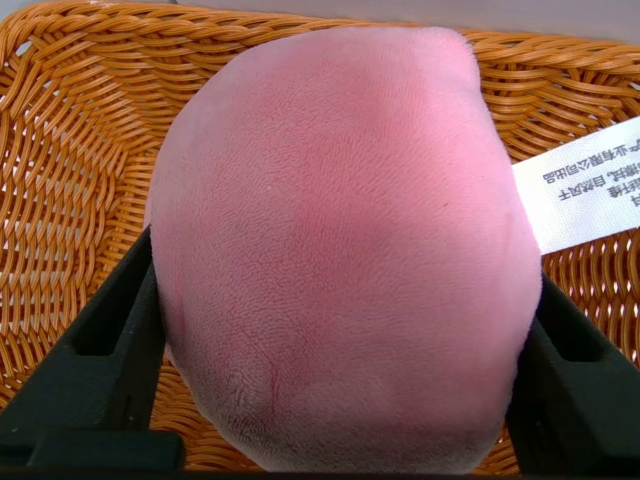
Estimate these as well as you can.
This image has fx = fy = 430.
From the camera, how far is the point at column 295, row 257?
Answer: Around 2.8 in.
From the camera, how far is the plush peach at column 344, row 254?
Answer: Around 2.8 in.
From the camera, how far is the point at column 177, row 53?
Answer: Around 7.5 in.
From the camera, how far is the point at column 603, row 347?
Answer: Around 3.1 in.
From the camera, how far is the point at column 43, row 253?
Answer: Around 8.0 in.
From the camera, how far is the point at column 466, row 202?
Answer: Around 2.8 in.
